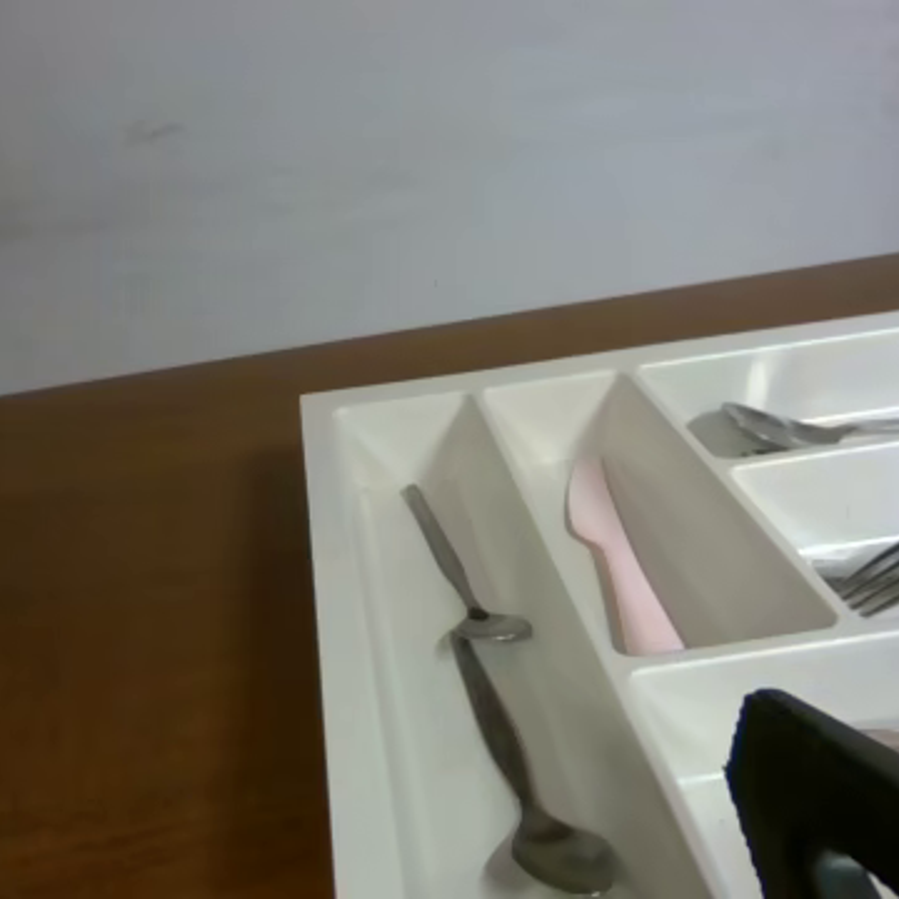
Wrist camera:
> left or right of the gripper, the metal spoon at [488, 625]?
right
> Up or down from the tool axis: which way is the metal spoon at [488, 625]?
down
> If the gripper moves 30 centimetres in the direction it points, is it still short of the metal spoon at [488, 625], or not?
no
